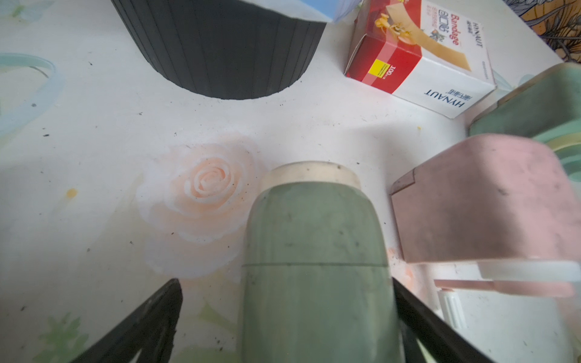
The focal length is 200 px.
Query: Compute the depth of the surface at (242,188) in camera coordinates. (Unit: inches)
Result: 6.2 in
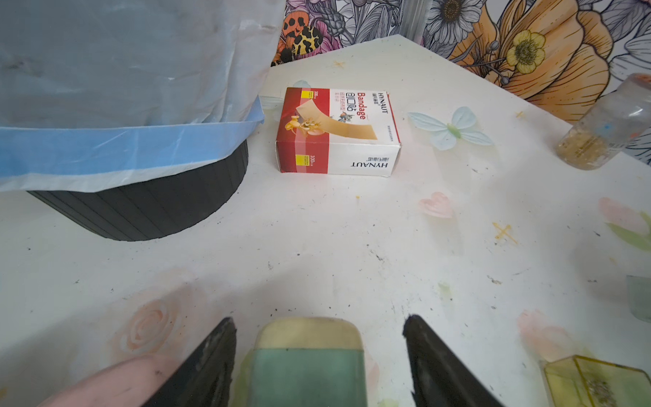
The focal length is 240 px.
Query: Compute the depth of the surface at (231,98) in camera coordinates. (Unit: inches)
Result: 7.5 in
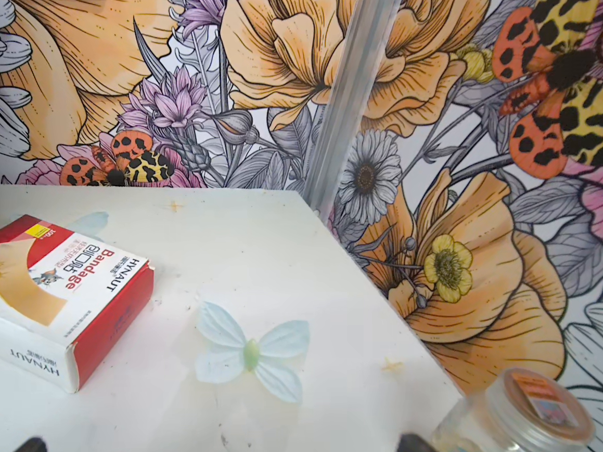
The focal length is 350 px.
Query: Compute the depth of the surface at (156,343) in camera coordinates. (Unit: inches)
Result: 10.3 in
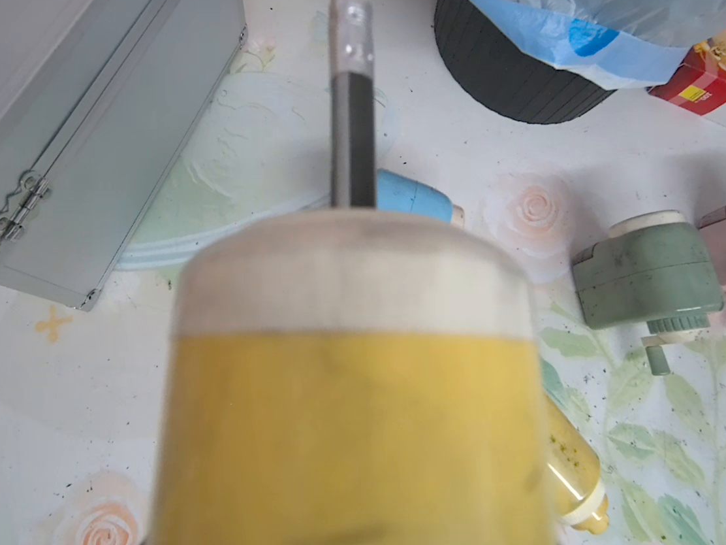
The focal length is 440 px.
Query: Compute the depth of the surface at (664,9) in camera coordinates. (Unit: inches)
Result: 9.2 in
